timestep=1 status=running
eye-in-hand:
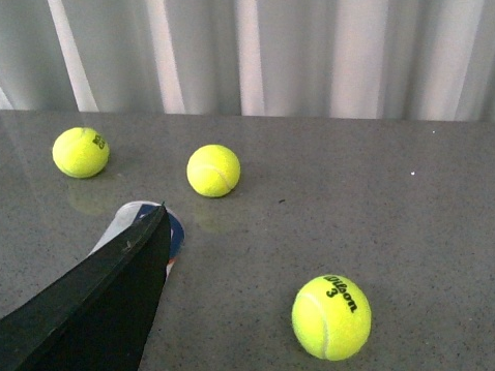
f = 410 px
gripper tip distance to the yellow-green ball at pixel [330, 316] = 26.0 cm.
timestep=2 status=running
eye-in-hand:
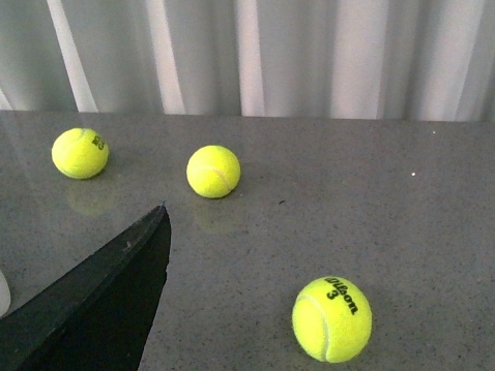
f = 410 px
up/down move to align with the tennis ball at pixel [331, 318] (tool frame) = Down: 22.3 cm.
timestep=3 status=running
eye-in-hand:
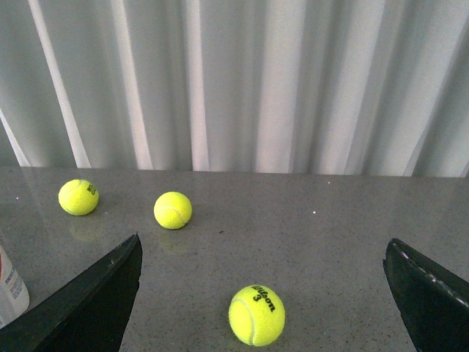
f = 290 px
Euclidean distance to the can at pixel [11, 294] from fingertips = 39.6 cm.
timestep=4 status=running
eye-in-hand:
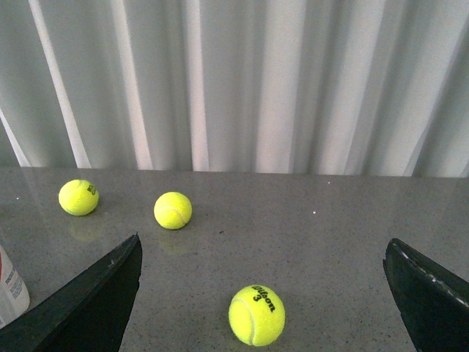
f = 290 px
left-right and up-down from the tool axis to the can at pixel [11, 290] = Left: 28.1 cm and down: 22.3 cm.
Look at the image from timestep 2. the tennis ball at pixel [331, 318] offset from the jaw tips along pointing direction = 12.9 cm.
